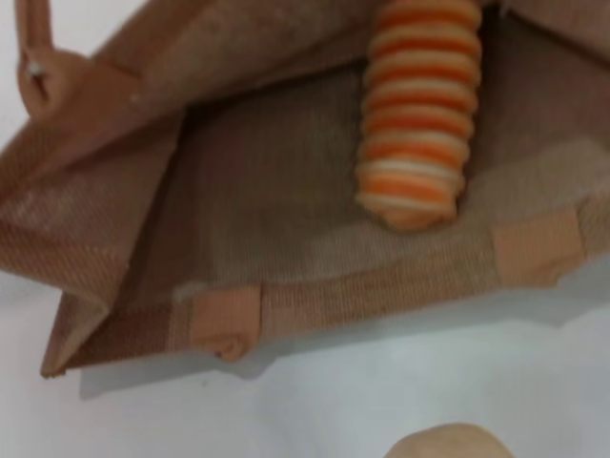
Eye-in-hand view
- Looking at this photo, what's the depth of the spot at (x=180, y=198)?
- 14.1 inches
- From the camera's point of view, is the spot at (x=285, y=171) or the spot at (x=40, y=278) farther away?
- the spot at (x=285, y=171)
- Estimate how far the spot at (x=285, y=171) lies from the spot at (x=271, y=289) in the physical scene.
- 3.2 inches
